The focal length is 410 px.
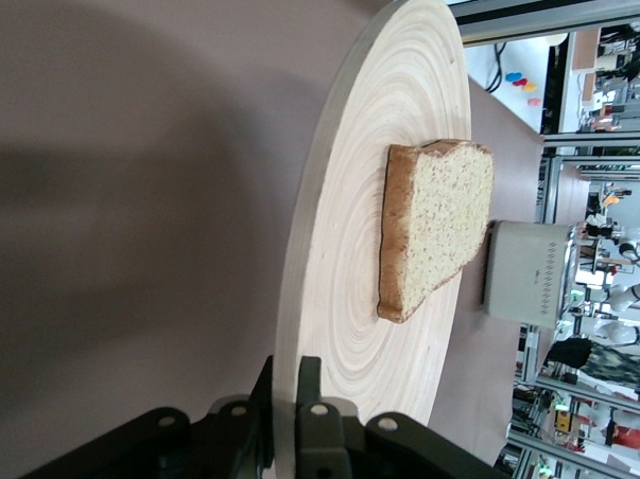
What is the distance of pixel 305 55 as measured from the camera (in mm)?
387

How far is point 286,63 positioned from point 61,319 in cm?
27.2

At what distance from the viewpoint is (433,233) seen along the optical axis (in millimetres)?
275

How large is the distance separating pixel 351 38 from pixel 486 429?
125.5 centimetres

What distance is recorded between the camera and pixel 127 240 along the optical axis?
262 mm

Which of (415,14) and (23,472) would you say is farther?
(23,472)

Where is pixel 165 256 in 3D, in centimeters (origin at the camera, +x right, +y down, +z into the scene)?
(-10.8, 1.2, 28.6)

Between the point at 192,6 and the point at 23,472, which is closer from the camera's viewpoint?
the point at 23,472

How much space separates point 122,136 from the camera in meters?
0.253

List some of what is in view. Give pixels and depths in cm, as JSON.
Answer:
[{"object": "plate", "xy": [346, 227], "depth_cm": 21.7}]

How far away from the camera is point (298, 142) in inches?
15.48

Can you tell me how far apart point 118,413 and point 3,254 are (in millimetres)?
127

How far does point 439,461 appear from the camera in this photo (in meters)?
0.095

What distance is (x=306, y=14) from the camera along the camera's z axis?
38.2cm

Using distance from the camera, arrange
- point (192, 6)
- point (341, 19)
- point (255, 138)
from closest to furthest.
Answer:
point (192, 6) → point (255, 138) → point (341, 19)

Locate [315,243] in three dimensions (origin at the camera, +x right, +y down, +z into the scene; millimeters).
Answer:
(-1, 1, 135)

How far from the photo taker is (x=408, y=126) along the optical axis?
0.834ft

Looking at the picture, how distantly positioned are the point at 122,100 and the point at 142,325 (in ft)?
0.482
